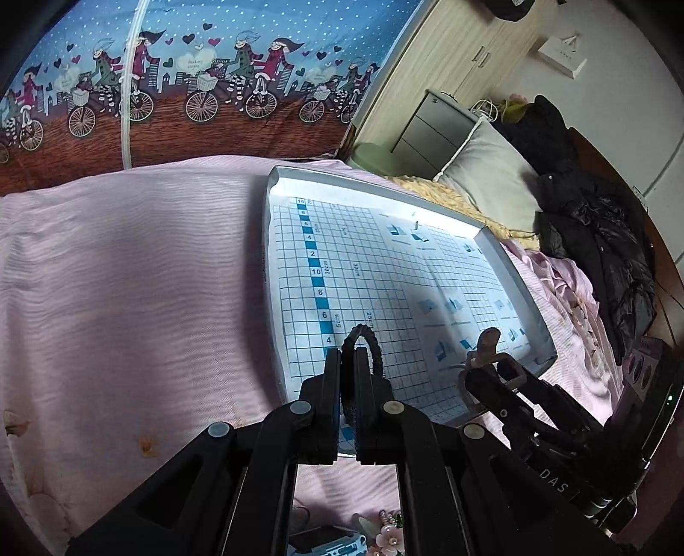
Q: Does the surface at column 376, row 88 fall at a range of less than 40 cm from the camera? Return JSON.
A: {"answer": false}
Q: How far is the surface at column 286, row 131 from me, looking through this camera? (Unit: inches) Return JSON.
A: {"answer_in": 29.1}
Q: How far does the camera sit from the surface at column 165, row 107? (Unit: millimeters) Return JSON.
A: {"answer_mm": 443}
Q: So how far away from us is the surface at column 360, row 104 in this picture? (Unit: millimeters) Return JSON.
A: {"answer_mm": 806}
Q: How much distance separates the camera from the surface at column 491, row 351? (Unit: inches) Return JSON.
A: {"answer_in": 7.1}
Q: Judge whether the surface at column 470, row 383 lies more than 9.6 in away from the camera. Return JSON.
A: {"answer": false}
